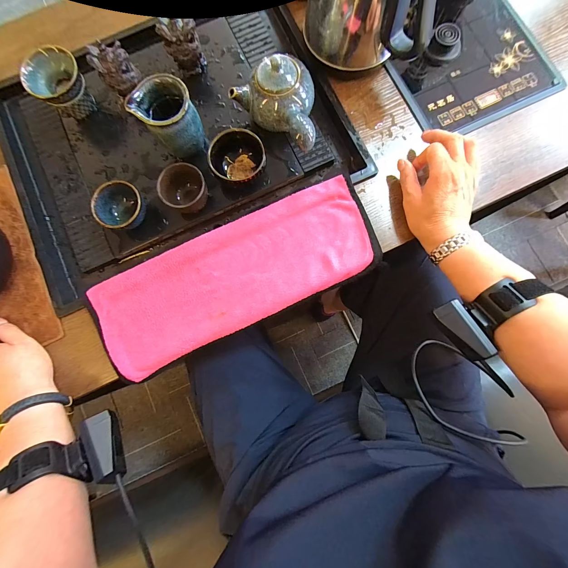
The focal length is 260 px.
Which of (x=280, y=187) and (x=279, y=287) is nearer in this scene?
(x=279, y=287)

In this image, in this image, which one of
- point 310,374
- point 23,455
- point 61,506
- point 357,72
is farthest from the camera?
point 310,374

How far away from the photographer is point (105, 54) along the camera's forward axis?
0.337m

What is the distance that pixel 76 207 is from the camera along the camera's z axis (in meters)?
0.378

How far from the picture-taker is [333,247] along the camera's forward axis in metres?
0.348

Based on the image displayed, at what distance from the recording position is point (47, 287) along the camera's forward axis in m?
0.351

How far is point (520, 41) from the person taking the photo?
382mm

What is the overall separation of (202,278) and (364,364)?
0.315m

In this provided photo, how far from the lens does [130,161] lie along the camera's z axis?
0.388 metres

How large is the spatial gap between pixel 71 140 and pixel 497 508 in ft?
2.033

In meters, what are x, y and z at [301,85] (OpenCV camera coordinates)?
(0.023, -0.265, 0.345)

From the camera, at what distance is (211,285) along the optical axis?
34.6 cm

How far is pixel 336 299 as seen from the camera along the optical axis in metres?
0.685

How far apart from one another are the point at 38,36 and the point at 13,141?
18.7 cm

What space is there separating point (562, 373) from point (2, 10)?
2199 mm

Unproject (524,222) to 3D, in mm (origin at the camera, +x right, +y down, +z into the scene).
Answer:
(817, -209, 880)

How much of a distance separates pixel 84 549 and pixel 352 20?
2.037 feet

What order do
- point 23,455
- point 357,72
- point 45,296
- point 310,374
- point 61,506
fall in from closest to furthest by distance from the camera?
point 61,506 < point 23,455 < point 45,296 < point 357,72 < point 310,374

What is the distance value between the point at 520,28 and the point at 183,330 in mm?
654

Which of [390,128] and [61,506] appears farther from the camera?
[390,128]

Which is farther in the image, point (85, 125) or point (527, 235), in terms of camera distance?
point (527, 235)

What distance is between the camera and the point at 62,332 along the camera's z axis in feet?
1.117

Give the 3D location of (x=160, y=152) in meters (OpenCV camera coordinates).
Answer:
(-0.186, -0.199, 0.392)
